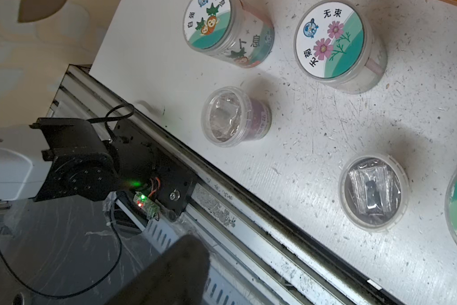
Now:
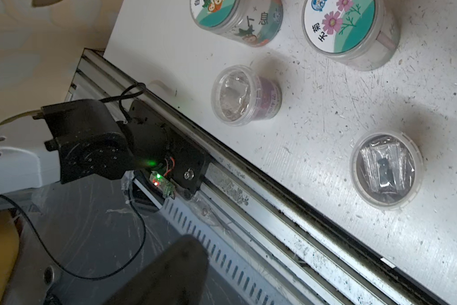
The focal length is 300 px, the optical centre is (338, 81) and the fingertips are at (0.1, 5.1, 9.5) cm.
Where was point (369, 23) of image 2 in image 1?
[358, 51]
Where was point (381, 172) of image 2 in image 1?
[368, 194]
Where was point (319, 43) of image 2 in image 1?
[310, 68]
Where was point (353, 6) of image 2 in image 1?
[343, 34]
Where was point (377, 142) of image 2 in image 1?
[365, 165]
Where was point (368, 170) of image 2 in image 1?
[356, 192]
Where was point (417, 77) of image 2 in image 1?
[403, 100]
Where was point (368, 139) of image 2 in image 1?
[357, 161]
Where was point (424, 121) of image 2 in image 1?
[410, 143]
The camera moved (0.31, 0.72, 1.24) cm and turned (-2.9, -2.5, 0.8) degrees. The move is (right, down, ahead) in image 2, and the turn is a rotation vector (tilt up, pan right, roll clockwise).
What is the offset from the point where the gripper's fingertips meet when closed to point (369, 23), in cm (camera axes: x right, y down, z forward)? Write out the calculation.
Same point in image 1: (358, 51)
Lens distortion: small, but non-square pixels can throw off triangulation
Estimated depth ~ 27.8 cm
Right of the camera ~ 2.8 cm
Down from the camera ~ -5.0 cm
Offset = (right, down, depth) - fingertips = (2.8, -5.0, 27.8) - (0.1, 5.1, 9.5) = (2.7, -10.1, 18.3) cm
Between the fingers? no
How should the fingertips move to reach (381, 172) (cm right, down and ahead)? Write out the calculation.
Same point in image 1: (368, 194)
Lens distortion: small
Without the rotation = (368, 194) rotated by (2.9, 2.5, -0.8) degrees = (382, 177)
Shift in y = 177 - 172 = 5 px, too small to triangulate
Estimated depth ~ 28.3 cm
Right of the camera ~ 4.0 cm
Down from the camera ~ 7.9 cm
Offset = (right, down, depth) - fingertips = (4.0, 7.9, 28.3) - (0.1, 5.1, 9.5) = (3.9, 2.8, 18.8) cm
Between the fingers? no
